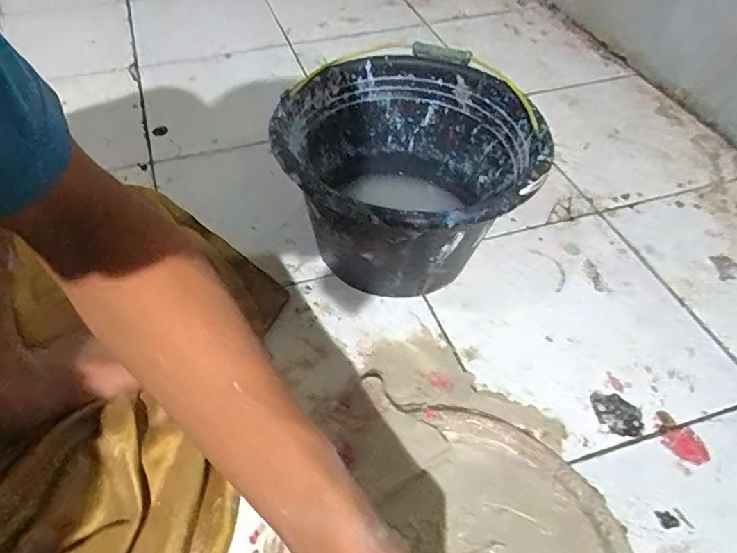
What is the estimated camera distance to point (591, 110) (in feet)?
3.029

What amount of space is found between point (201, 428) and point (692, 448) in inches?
20.17

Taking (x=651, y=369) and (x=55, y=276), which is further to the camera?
(x=651, y=369)

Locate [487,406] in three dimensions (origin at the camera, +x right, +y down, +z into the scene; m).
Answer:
(0.125, 0.138, 0.568)

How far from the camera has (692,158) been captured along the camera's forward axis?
856 mm

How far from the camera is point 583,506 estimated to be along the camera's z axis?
497 mm

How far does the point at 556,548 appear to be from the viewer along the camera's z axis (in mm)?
481

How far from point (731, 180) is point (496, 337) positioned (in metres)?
0.484

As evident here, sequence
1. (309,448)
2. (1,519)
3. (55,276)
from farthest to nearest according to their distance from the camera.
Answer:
(1,519) > (55,276) > (309,448)

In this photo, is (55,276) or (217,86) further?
(217,86)

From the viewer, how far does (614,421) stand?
1.877ft

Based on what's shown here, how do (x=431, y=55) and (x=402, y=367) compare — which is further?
(x=431, y=55)

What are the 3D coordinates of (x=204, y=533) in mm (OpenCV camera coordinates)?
(-146, 229, 453)

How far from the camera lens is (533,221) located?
76.1 centimetres

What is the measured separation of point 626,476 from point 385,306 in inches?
12.02

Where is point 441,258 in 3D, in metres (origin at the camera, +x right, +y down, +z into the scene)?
(0.080, -0.020, 0.588)

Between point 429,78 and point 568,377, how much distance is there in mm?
409

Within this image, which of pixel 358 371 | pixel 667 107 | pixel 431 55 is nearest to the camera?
pixel 358 371

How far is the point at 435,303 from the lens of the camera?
0.657m

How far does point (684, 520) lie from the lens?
515 millimetres

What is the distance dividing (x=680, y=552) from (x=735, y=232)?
46.4 centimetres

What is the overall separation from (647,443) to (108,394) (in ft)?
1.841

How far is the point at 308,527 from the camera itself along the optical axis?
26.6cm
